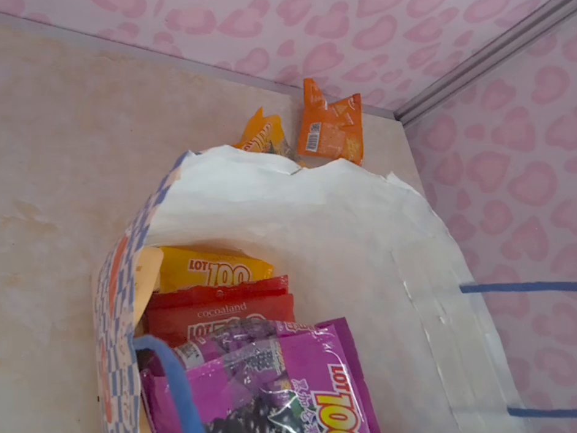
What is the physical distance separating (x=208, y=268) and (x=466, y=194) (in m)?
0.641

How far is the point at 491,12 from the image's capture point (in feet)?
2.453

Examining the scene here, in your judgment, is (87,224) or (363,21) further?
(363,21)

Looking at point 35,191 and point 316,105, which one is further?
point 316,105

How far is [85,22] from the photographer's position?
1.684 feet

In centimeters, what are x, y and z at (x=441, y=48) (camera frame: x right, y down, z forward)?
(26.6, -28.3, 79.8)

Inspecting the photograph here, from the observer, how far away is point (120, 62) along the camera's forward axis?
0.529 m

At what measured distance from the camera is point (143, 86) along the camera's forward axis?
0.539 metres

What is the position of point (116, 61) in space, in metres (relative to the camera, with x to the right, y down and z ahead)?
(-0.236, -0.199, 0.526)

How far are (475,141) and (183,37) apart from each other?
1.945 ft

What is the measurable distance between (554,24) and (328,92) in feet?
1.209

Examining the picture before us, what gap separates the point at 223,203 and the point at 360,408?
16.1 cm

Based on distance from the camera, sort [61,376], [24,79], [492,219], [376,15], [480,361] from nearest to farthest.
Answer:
1. [480,361]
2. [61,376]
3. [24,79]
4. [376,15]
5. [492,219]

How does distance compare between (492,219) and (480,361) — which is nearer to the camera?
(480,361)

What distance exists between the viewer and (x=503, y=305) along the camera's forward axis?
2.732 ft

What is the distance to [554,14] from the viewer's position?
0.754 meters

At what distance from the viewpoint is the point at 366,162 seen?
800 mm

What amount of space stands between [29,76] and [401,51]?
2.014ft

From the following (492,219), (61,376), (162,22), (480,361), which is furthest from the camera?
(492,219)

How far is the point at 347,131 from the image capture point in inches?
28.17

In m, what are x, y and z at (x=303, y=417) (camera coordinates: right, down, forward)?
(0.008, 0.128, 0.290)

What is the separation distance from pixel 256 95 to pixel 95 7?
273mm

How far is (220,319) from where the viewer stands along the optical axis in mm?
345
